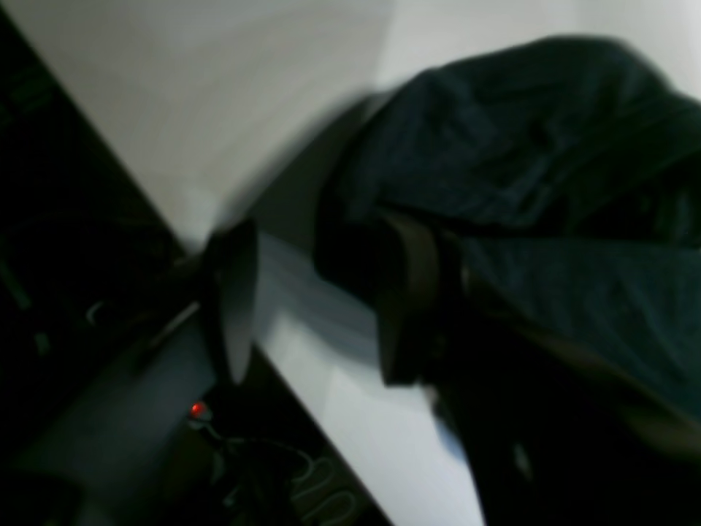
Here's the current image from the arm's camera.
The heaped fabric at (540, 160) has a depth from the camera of 16 centimetres.
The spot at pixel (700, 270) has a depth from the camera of 18 centimetres.
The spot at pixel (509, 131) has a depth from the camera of 16 centimetres.
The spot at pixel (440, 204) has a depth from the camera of 15 centimetres.
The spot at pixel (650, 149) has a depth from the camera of 16 centimetres.
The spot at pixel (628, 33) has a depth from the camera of 22 centimetres.
